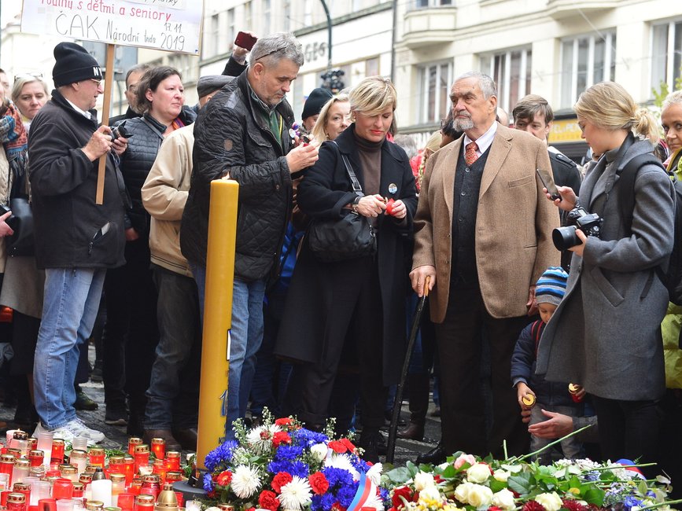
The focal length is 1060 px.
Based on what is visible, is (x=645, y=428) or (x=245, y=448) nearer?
(x=245, y=448)

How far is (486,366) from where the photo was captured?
6.02 m

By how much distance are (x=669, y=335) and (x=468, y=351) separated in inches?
46.9

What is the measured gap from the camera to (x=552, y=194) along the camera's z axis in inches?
203

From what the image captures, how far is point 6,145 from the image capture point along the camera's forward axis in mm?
6425

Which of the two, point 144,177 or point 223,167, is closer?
point 223,167

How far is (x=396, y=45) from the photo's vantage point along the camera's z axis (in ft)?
115

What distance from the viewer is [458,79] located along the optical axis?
591 cm

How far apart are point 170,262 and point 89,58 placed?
1.27 metres

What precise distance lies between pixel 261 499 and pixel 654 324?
2076mm

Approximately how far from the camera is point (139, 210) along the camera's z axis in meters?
6.58

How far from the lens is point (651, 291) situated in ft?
15.8

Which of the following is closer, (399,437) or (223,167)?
(223,167)

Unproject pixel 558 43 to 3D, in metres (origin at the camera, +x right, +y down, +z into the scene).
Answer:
(5.92, -5.76, 28.82)

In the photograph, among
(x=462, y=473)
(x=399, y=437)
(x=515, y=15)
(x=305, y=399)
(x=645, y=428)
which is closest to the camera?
(x=462, y=473)

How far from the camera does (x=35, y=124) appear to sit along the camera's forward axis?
5917 millimetres

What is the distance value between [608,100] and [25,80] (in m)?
4.46

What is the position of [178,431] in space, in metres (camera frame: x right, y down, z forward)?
(-0.94, 1.02, 6.12)

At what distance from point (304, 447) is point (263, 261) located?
170cm

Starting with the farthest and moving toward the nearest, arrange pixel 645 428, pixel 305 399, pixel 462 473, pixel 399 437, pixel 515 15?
pixel 515 15, pixel 399 437, pixel 305 399, pixel 645 428, pixel 462 473

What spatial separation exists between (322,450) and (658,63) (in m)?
24.1

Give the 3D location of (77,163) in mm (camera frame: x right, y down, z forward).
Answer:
(-1428, -497, 5713)

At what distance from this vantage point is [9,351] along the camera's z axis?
259 inches
